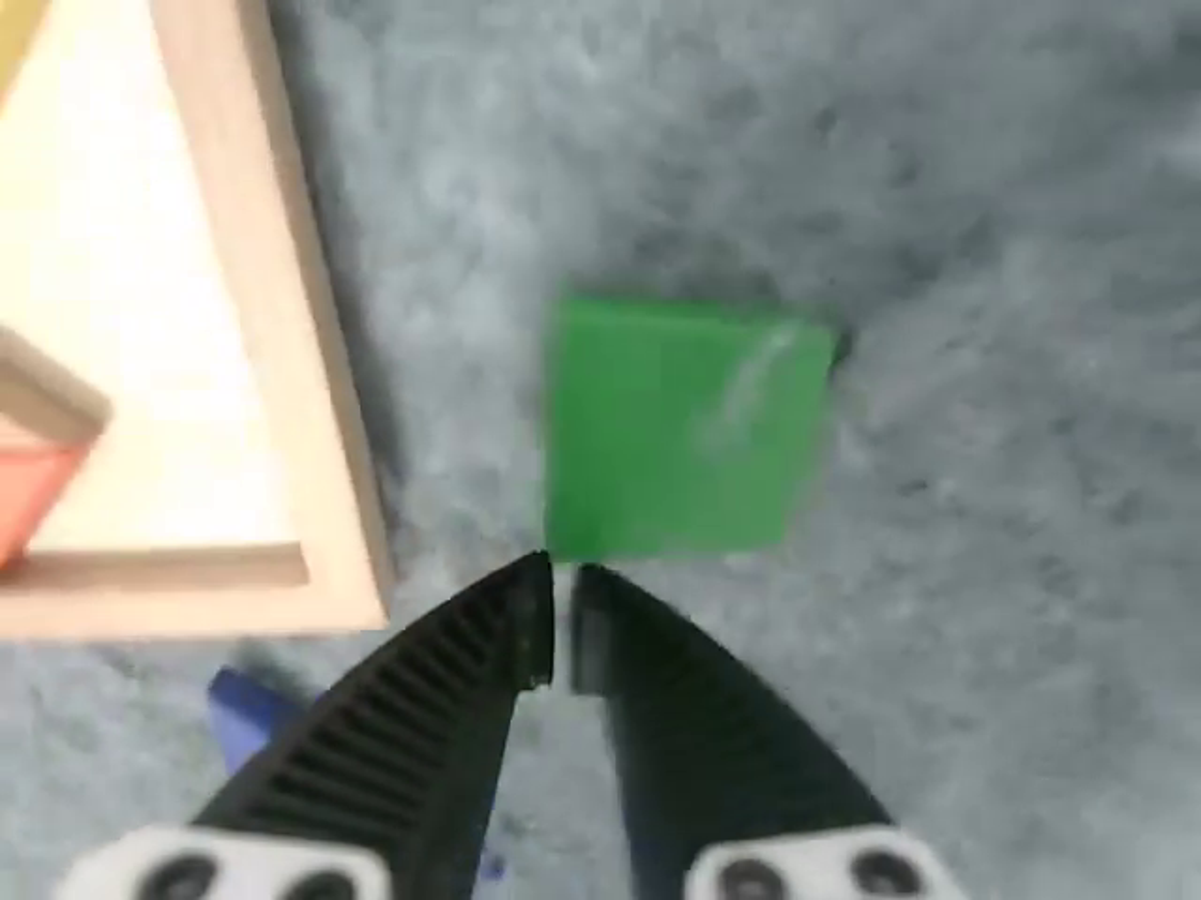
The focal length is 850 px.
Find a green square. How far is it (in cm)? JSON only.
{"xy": [685, 407], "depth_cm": 12.0}
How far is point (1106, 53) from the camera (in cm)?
9.9
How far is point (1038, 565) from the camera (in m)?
0.134
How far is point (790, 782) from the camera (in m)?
0.085
